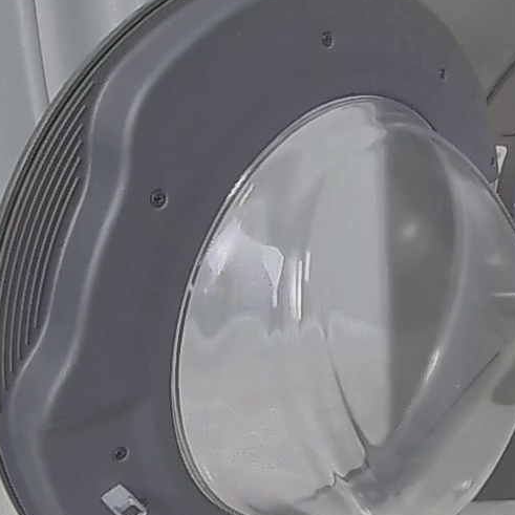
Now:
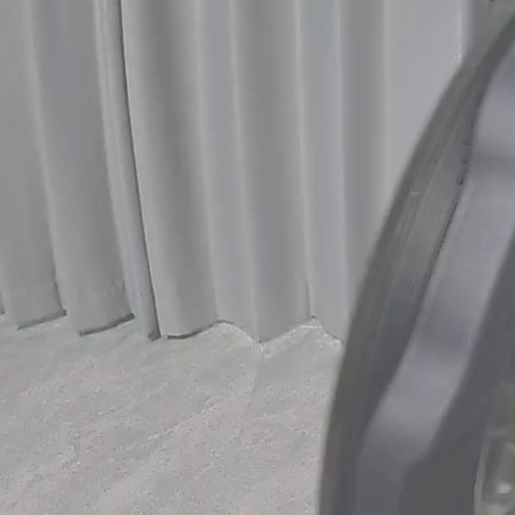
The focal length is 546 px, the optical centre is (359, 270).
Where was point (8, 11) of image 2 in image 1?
out of view
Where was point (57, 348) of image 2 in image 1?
hidden
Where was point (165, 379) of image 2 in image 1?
hidden
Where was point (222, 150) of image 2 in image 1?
hidden
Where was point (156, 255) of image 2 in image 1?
hidden
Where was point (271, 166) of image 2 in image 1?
hidden
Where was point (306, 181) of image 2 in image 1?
hidden
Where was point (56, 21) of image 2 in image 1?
out of view
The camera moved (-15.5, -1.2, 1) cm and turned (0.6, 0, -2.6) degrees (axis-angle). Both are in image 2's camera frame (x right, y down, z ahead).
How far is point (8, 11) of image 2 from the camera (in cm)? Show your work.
Match in image 1: out of view, so can't triangulate
Depth ≈ 91.7 cm
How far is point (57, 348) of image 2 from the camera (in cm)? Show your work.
Match in image 1: hidden, so can't triangulate
Depth ≈ 116.0 cm
